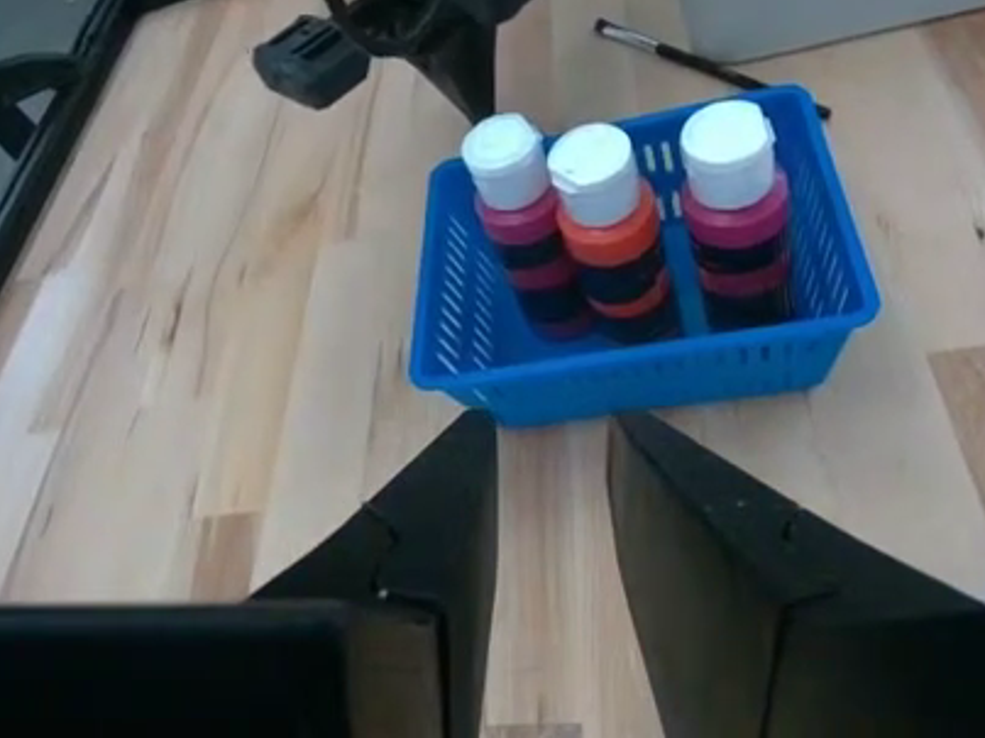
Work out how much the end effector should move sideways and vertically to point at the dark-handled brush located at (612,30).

Right by 5.8 cm, then up by 4.9 cm

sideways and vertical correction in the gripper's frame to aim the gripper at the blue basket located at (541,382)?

Right by 0.7 cm, then down by 6.1 cm

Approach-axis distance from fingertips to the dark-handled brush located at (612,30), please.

~37.7 cm

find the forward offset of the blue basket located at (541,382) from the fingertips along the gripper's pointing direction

~14.7 cm

